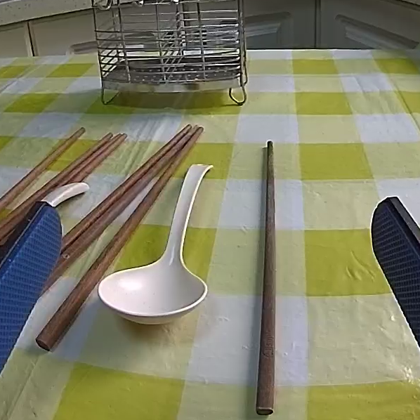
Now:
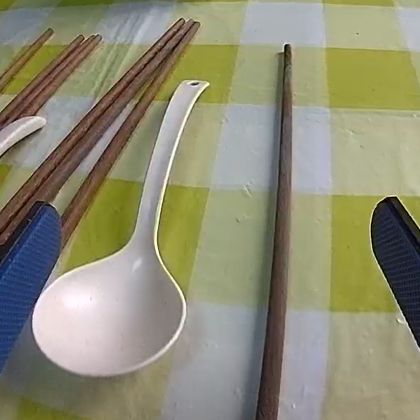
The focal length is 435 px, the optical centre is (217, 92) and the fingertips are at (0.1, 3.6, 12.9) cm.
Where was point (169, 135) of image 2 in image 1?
[187, 195]
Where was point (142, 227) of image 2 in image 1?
[171, 248]
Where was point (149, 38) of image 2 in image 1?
[164, 137]
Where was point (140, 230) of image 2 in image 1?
[169, 249]
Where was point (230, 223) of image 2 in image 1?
[232, 248]
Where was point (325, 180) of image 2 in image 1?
[299, 222]
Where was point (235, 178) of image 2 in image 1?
[235, 222]
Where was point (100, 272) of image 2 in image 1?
[142, 272]
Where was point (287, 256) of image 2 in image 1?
[274, 265]
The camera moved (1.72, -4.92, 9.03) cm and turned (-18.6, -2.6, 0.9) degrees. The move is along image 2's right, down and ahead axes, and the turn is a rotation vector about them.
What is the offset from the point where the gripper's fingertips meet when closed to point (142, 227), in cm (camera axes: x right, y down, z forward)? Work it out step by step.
Same point in image 1: (171, 248)
Lens distortion: small
With the camera's turn undone = (171, 248) rotated by (18.6, 2.6, -0.9) degrees = (194, 101)
Shift in y = 101 - 227 = -126 px
Pixels from centre = 101 - 92 = 9 px
Depth = (focal length × move down - pixels from centre × move ahead) / shift = (435 × (-4.92) - 9 × 9.03) / (-126) = (-2140.2 - 81.27) / (-126) = -2221.47 / (-126) = 17.6 cm
Right of the camera ≈ -3.2 cm
Down from the camera ≈ 5.8 cm
From the fingertips = (right, down, depth) - fingertips = (-3.2, 5.8, 17.6) - (0.1, 3.6, 12.9) = (-3.3, 2.2, 4.7) cm
Between the fingers? no
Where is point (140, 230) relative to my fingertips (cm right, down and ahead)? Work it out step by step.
Same point in image 1: (169, 249)
Lens distortion: small
With the camera's turn undone = (169, 249) rotated by (18.6, 2.6, -0.9) degrees = (193, 102)
Shift in y = 102 - 230 = -128 px
Pixels from centre = 102 - 92 = 10 px
Depth = (focal length × move down - pixels from centre × move ahead) / shift = (435 × (-4.92) - 10 × 9.03) / (-128) = (-2140.2 - 90.3) / (-128) = -2230.5 / (-128) = 17.4 cm
Right of the camera ≈ -3.3 cm
Down from the camera ≈ 5.8 cm
From the fingertips = (right, down, depth) - fingertips = (-3.3, 5.8, 17.4) - (0.1, 3.6, 12.9) = (-3.4, 2.2, 4.5) cm
Between the fingers? no
